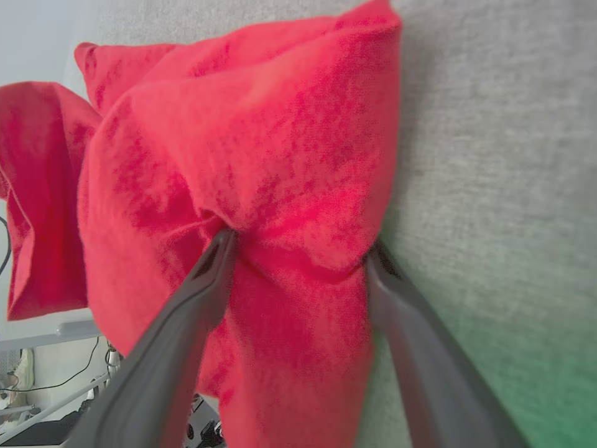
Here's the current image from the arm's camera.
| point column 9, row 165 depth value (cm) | 14 |
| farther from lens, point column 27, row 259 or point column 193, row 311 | point column 27, row 259 |
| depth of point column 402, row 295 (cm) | 7 |
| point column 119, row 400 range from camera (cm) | 5 |
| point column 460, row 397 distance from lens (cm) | 6 |
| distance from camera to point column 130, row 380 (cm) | 6 |
